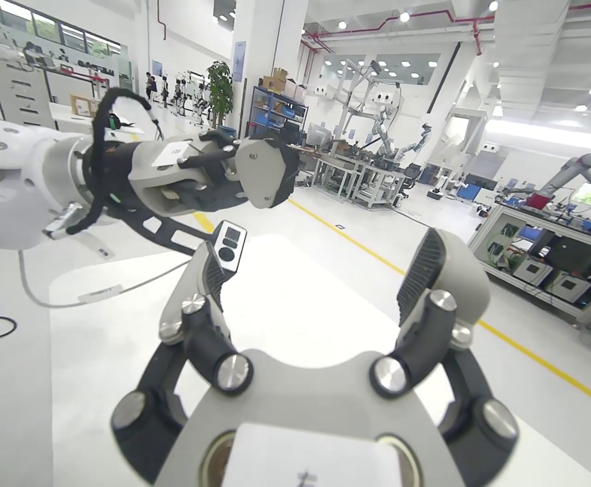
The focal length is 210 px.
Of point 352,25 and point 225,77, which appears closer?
point 225,77

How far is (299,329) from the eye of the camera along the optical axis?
0.467m

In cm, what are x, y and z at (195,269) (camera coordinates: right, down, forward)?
(-5.4, 1.9, 9.4)

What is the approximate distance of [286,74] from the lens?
13.788 ft

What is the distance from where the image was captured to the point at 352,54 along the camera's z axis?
246.10 inches

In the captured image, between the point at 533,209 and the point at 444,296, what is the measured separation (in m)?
3.697

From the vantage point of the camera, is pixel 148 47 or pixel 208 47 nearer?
pixel 148 47

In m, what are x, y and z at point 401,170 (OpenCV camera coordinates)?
(2.005, -1.308, 4.665)

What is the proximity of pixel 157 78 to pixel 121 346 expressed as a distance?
307.53 inches

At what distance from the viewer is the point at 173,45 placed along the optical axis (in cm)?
547.9

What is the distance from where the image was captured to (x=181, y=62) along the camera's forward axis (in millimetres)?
5699

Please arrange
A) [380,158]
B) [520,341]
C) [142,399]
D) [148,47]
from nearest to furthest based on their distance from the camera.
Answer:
[142,399] < [520,341] < [380,158] < [148,47]

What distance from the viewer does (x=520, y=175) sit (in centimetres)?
516.4

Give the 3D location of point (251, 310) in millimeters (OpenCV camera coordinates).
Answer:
(-144, 193, 476)

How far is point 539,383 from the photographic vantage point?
1.388 meters

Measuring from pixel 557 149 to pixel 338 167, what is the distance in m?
5.334

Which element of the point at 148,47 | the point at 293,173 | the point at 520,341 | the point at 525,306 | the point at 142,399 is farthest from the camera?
the point at 148,47

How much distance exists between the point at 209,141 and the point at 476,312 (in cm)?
20.9

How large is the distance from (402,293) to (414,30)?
25.034 feet

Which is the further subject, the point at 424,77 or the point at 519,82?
the point at 424,77

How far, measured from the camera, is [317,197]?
3.923 m

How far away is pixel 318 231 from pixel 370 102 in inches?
135.47

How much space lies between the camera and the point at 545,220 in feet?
7.844
